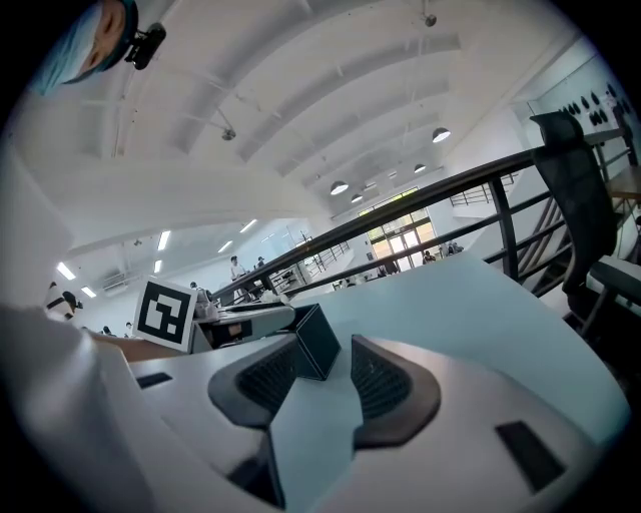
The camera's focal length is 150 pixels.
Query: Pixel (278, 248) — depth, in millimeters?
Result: 6075mm
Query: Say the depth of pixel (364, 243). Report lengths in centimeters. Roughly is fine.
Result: 746cm
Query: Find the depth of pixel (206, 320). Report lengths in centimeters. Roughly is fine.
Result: 14cm
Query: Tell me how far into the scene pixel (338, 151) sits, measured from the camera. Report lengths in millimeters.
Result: 4385mm
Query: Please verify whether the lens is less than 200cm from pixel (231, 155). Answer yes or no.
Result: No
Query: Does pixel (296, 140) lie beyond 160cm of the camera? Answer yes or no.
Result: Yes
